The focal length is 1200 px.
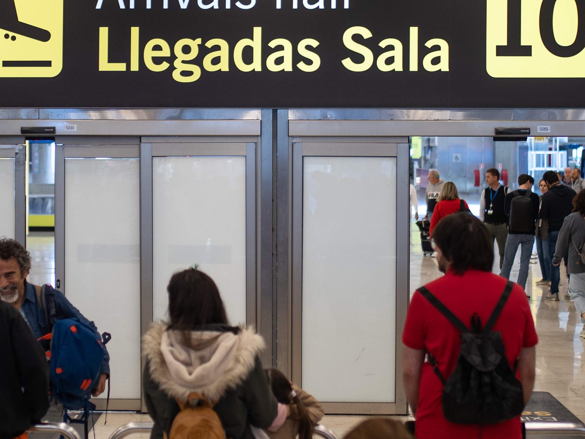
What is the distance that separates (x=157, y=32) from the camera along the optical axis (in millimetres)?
9531

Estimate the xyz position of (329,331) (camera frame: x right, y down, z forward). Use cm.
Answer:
(30, 91, 981)

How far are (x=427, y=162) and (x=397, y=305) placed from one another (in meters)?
25.5

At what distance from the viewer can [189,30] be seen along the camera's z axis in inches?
375

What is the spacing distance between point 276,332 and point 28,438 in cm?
419

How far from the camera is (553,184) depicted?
629 inches

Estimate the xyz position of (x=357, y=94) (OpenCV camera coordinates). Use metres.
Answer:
(0.52, -0.99, 9.54)

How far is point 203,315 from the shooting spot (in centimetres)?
428

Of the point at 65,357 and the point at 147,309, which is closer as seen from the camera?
the point at 65,357

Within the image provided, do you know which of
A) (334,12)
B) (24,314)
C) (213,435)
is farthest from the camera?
(334,12)

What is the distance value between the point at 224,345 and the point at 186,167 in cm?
561

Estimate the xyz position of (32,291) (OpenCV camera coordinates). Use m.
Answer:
(-1.31, 0.36, 6.00)

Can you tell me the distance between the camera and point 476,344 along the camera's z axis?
4.45m

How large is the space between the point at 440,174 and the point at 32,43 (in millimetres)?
23818

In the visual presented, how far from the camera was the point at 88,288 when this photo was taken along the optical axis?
9.87 m

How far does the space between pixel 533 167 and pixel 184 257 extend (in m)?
19.2

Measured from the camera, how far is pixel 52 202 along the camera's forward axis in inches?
392

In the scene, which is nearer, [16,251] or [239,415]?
[239,415]

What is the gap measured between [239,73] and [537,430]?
5137 millimetres

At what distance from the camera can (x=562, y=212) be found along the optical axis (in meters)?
15.3

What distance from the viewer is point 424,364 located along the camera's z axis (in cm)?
461

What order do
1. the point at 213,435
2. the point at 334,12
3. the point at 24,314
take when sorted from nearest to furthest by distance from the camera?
1. the point at 213,435
2. the point at 24,314
3. the point at 334,12

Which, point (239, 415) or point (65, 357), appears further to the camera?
point (65, 357)
